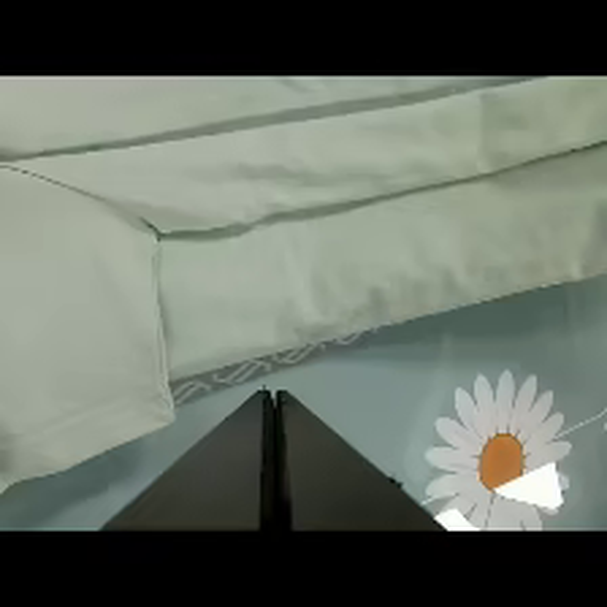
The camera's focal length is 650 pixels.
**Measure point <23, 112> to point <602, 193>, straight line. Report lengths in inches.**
roughly 14.8 inches

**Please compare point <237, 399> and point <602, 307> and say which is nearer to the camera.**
point <237, 399>

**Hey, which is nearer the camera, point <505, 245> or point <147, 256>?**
point <147, 256>

